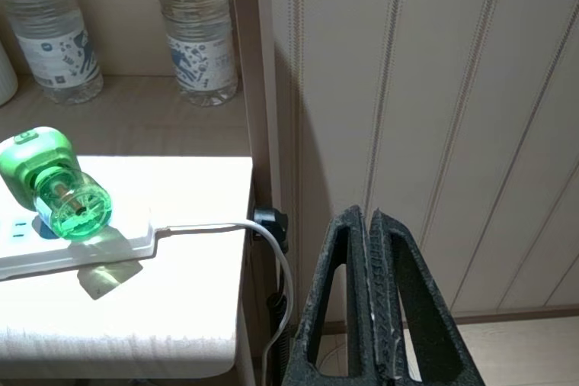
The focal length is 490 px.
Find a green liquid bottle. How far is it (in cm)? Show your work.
Pixel: (50, 184)
Opposite edges: (17, 135), (91, 236)
Size in the image = sqrt((91 - 17)**2 + (236 - 135)**2) = 125 px
Physical size ~ 8.8 cm
Depth = focal length * physical size / size in the image = 490 * 8.8 / 125 = 34.5 cm
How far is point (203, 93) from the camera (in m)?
0.560
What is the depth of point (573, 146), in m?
0.814
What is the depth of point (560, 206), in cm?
93.0
